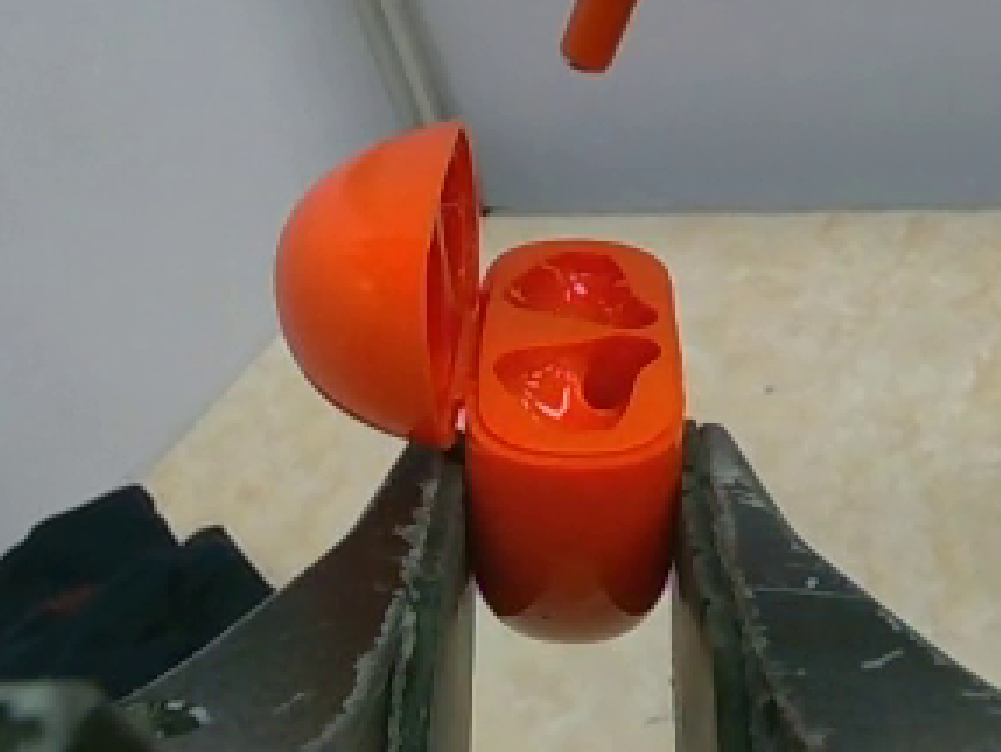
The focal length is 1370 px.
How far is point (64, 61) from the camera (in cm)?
72.7
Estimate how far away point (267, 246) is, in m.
0.872
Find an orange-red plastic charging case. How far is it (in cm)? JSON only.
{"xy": [537, 362], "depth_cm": 12.8}
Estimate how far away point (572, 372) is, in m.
0.128
